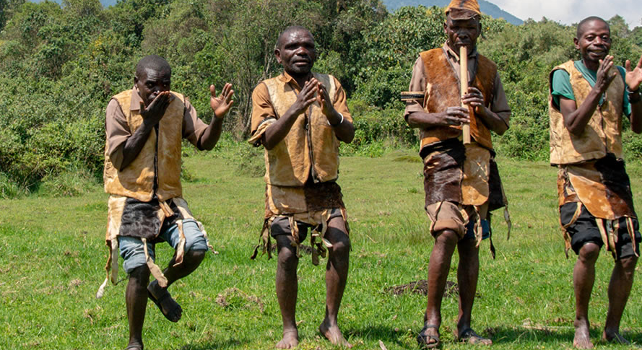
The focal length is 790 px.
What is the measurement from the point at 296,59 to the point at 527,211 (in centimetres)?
880

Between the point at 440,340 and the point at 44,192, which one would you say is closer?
the point at 440,340

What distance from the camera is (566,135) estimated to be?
5.27 m

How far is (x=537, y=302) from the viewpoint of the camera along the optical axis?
6.60 meters

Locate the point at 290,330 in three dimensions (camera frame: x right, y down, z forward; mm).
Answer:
(-200, 1031, 5240)

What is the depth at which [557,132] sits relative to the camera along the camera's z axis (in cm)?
536

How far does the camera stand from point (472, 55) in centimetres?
540

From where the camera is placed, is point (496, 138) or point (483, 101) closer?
point (483, 101)

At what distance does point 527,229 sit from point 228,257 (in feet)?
15.1

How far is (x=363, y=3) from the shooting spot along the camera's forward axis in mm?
41526

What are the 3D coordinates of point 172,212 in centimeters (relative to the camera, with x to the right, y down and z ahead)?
(-97, 25, 520)

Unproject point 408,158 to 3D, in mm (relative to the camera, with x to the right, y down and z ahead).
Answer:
(2593, -493, 23326)

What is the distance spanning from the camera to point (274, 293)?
700 cm

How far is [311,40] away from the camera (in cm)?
529

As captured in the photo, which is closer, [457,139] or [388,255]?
[457,139]

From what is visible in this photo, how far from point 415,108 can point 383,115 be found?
23305mm

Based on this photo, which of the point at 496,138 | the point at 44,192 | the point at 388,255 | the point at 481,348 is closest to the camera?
the point at 481,348

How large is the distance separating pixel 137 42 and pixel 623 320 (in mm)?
45902

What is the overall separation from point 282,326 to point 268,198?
3.35 ft

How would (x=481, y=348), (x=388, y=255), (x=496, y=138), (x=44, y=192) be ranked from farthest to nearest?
1. (x=496, y=138)
2. (x=44, y=192)
3. (x=388, y=255)
4. (x=481, y=348)

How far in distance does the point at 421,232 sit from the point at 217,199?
21.3 ft

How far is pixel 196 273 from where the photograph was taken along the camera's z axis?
7869mm

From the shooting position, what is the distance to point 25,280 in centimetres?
783
